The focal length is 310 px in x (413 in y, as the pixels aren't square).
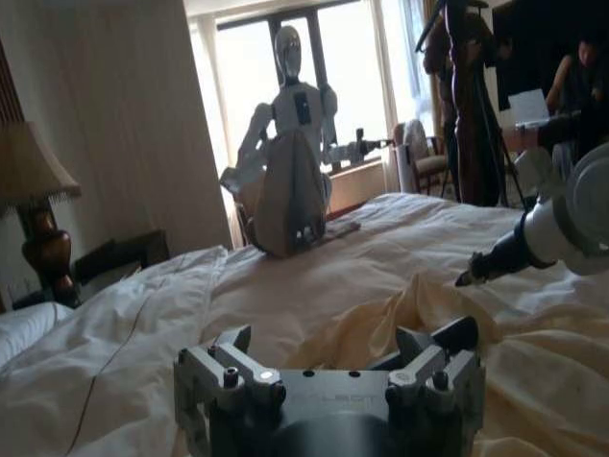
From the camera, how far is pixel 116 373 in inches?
24.21

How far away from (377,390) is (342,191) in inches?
179.07

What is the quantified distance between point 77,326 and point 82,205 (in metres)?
2.166

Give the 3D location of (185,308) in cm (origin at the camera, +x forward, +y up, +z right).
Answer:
(91.8, -17.6, -34.8)

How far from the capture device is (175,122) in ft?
10.503

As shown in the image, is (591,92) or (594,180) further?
(591,92)

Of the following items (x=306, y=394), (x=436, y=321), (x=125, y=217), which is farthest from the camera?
(x=125, y=217)

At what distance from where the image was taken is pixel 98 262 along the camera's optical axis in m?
2.384

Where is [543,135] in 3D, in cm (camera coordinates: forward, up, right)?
(297.5, 67.4, 231.2)

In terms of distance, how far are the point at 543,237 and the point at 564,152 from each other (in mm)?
3793

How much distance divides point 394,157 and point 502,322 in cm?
412.2

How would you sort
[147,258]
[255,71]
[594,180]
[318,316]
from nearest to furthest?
[594,180], [318,316], [147,258], [255,71]

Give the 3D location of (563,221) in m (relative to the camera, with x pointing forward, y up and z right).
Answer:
(0.399, 0.007, 0.338)

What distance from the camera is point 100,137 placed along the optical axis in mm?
2997

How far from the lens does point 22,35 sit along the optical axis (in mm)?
2336

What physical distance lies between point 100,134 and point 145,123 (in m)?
0.406

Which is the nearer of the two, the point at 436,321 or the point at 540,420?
the point at 540,420

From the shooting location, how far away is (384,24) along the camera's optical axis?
15.082ft

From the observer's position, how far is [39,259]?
1.689 m

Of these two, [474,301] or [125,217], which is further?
[125,217]

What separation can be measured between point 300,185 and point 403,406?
1199mm

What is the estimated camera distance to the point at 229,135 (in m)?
4.272

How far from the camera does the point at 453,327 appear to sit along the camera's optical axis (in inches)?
20.32
